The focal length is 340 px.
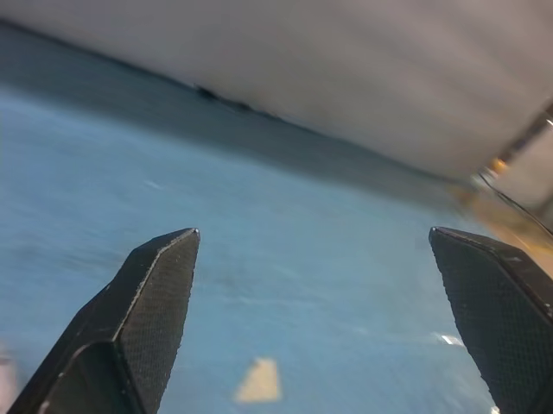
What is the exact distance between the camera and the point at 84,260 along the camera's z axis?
22.5 centimetres

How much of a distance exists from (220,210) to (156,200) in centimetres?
6.3

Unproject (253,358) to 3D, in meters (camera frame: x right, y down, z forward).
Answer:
(-0.016, 0.097, 0.220)

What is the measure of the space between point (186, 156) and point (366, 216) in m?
0.26

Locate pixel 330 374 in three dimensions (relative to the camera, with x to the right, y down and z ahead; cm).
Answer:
(3.7, 11.6, 23.5)

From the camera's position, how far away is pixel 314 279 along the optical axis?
31.5cm

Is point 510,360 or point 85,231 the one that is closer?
point 510,360

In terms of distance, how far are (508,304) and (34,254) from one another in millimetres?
247

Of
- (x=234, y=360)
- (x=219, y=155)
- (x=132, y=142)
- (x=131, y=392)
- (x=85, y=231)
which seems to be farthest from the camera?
(x=219, y=155)

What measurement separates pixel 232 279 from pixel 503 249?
216mm

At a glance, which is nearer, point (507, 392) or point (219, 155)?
point (507, 392)

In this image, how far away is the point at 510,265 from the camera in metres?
0.07

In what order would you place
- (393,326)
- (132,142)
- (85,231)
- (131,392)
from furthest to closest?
(132,142)
(393,326)
(85,231)
(131,392)

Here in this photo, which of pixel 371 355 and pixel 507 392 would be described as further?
pixel 371 355

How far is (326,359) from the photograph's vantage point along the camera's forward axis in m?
0.24

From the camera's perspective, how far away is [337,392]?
226 millimetres

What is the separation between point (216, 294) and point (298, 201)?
0.21 meters

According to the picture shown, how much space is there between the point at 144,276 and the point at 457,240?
78 mm

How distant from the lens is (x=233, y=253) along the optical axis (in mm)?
296

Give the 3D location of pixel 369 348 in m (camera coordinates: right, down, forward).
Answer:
(0.073, 0.112, 0.271)

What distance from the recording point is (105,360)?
0.06m

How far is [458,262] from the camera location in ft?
0.29

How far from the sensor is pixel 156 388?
0.236 feet
